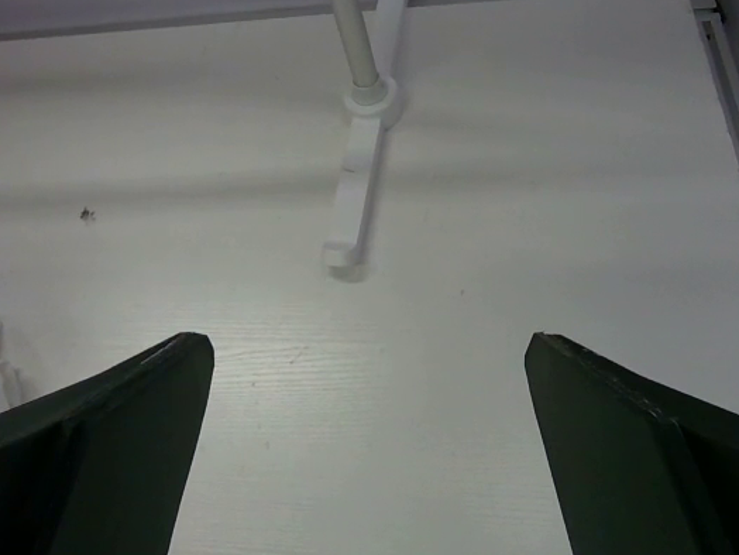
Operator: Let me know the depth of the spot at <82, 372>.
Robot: 48.1 cm
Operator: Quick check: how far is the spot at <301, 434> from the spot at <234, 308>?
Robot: 12.7 cm
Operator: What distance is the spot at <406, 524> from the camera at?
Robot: 40.0 cm
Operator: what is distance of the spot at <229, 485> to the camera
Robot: 42.7 cm
